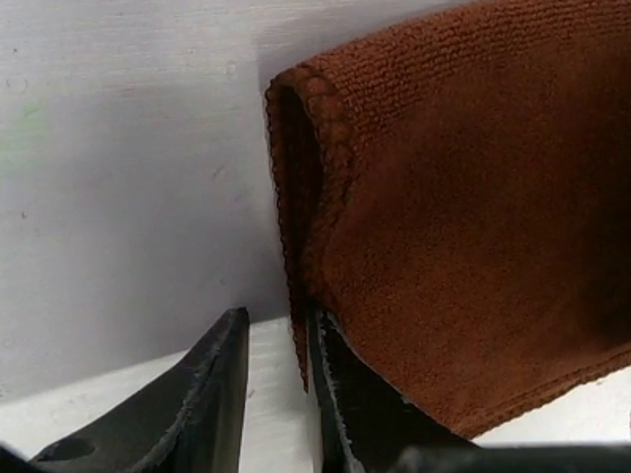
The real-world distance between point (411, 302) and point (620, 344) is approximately 0.100 meters.
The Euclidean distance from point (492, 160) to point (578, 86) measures 0.026 meters.
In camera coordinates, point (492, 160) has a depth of 0.144 meters.
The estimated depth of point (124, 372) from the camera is 0.145 meters.
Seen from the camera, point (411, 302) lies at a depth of 0.160 meters.
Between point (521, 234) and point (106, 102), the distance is 0.110 meters.
